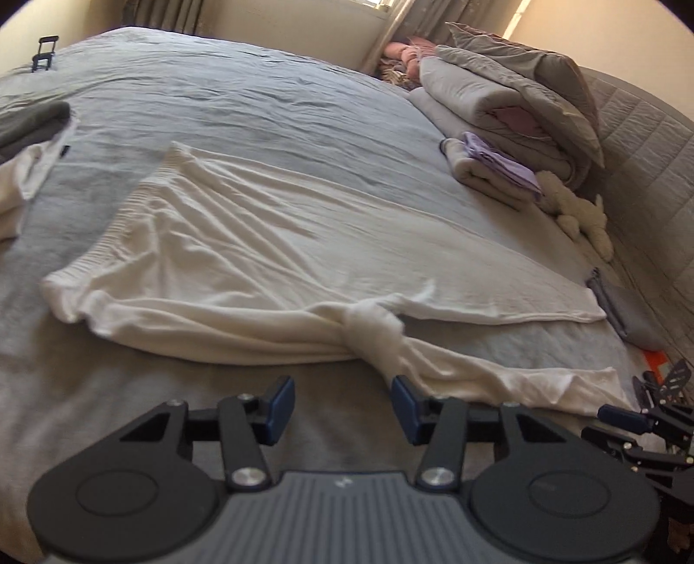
Q1. what depth is the bed at (269, 87) at
Answer in centimeters.
A1. 58.9

Q2. What's the range from the camera to the spot at pixel (573, 156), in centimeters?
A2. 80.7

Q3. How far is the spot at pixel (175, 61) from where the picture was taken, in centimeters?
A3. 59.6

